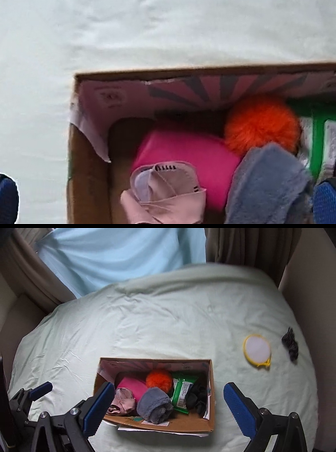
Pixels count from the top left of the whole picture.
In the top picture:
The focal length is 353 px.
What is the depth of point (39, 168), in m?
0.36
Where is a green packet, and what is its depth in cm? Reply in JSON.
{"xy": [324, 140], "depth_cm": 32.4}
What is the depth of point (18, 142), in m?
0.37
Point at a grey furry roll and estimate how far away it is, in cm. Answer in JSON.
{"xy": [267, 200], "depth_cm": 26.8}
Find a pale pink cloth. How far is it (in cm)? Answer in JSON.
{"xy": [161, 215], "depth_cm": 30.1}
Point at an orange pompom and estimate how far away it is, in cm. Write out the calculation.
Pixel: (261, 123)
Edges: (223, 127), (300, 123)
Span in the image = √((300 - 223)² + (127 - 123)²) = 77 px
Real span ≈ 7.6 cm
Distance from the camera = focal length · real span / span in the image = 353 · 7.6 / 77 = 34.8 cm
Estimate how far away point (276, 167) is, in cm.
28.1
